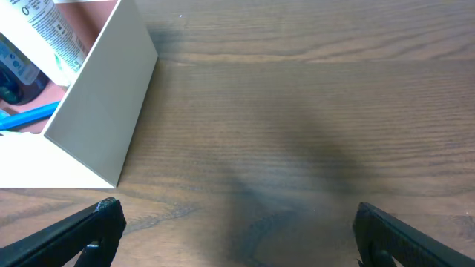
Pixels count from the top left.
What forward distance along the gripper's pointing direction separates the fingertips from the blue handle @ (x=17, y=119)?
16.9 centimetres from the fingertips.
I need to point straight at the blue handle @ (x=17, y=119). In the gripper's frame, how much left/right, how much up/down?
Shift 23.9 centimetres to the left and 2.4 centimetres down.
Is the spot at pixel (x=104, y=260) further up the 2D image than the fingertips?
No.
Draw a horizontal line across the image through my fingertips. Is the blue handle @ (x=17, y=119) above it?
Yes.
